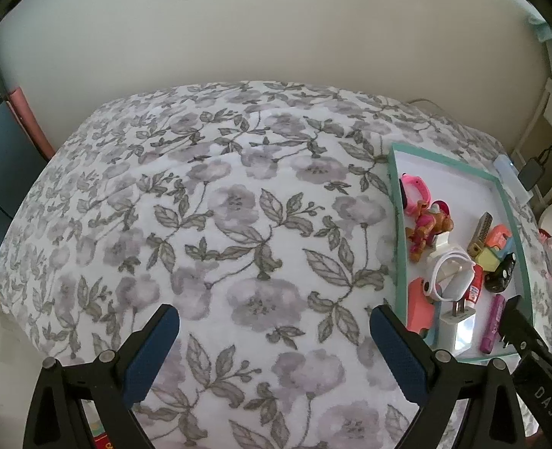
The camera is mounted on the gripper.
Q1. I'm trying to figure out if the teal-rimmed white tray located at x=401, y=245 or the spot at pixel x=409, y=351 is closer to the camera. Which?
A1. the spot at pixel x=409, y=351

Q2. Estimate the distance between the camera and the spot at pixel x=203, y=392.
A2. ~17.3cm

Q3. Farther one, the spot at pixel x=406, y=292 or the spot at pixel x=337, y=70?
A3. the spot at pixel x=337, y=70

Q4. Give me the depth of the spot at pixel x=454, y=115.
A4. ~41.9cm

Q5. distance from camera to the spot at pixel x=290, y=433?
A5. ~15.0cm

Q6. What is the distance between the camera and the spot at pixel x=259, y=350?
A6. ~19.8cm

